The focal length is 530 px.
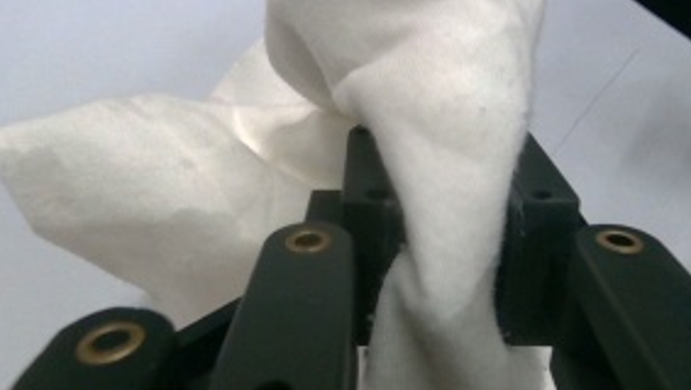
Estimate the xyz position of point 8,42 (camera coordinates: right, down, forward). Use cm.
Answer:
(-13.3, -6.0, 22.6)

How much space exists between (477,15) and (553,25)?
0.926 feet

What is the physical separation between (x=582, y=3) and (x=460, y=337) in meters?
0.35

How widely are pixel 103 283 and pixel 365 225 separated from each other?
0.13m

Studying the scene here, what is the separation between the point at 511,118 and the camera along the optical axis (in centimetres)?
8.8

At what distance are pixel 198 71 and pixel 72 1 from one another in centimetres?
6.4

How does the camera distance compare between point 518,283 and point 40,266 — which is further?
point 40,266

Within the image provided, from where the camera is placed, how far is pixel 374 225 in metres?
0.09

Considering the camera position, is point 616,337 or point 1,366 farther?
point 1,366

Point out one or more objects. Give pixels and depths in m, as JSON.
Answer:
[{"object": "cloth", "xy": [435, 106], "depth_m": 0.087}]

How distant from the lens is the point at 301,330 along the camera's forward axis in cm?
6.3

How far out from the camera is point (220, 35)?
25.8cm

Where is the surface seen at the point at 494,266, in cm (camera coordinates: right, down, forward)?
(2.5, 1.2, 8.6)

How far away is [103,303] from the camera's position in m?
0.18

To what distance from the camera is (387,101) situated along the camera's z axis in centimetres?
9.1

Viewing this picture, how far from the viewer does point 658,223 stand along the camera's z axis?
26.0 cm

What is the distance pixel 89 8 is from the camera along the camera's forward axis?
247 mm

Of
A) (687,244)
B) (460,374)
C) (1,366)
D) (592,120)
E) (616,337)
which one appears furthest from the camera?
(592,120)
